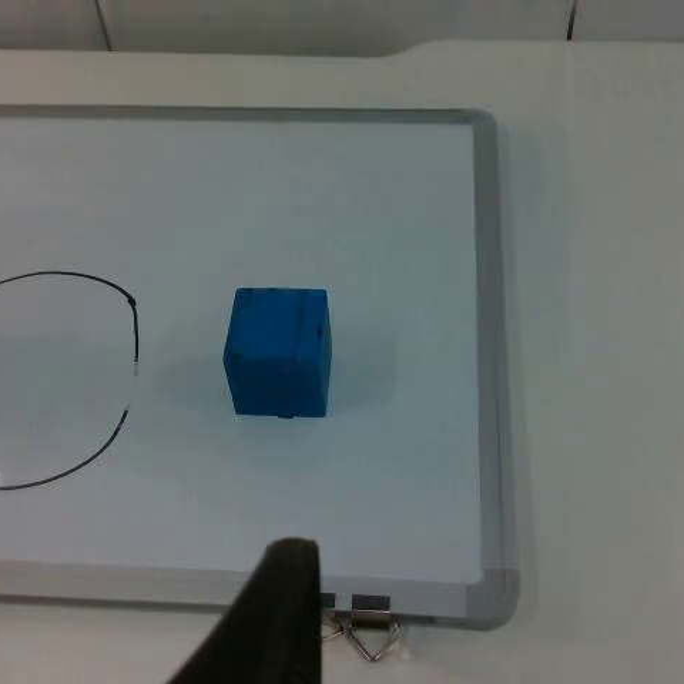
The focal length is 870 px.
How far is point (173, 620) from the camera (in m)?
0.404
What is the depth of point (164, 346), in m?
0.506
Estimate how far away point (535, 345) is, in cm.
50.0
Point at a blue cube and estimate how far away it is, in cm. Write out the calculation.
Pixel: (277, 352)
Edges: (277, 288), (277, 416)
Apparent span = 416 − 288 = 128 px
True span ≈ 6.9 cm
Distance from the camera = focal length × true span / apparent span = 870 × 6.9 / 128 = 46.9 cm
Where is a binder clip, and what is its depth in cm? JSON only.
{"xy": [366, 631], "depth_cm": 39.8}
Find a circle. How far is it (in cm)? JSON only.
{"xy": [16, 379], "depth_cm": 49.6}
